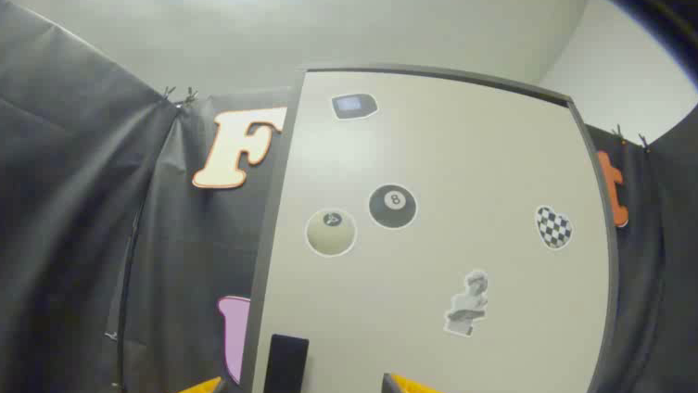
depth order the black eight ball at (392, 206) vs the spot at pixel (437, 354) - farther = black eight ball at (392, 206)
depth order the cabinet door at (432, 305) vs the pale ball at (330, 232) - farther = pale ball
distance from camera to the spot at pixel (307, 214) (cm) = 26.2
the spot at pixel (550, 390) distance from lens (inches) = 6.7
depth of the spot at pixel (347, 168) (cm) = 27.9
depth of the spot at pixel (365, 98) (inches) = 12.4
